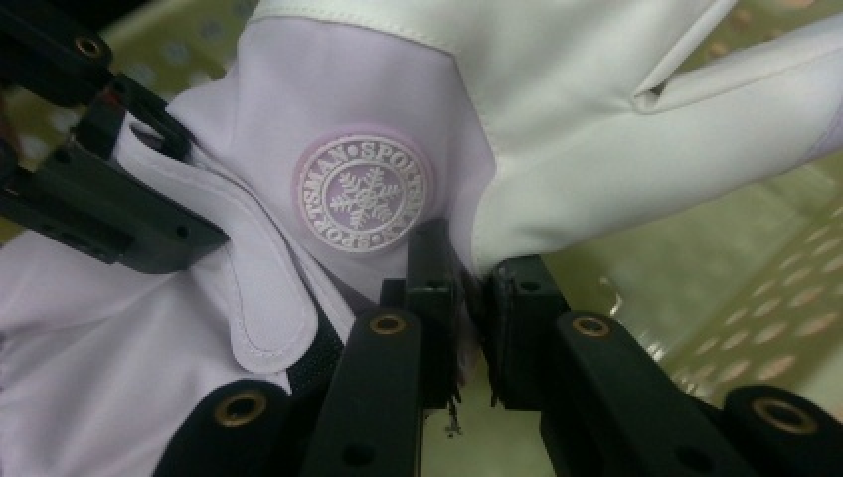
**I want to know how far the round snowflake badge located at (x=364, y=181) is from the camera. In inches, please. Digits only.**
3

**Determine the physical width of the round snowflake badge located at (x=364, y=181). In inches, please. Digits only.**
1

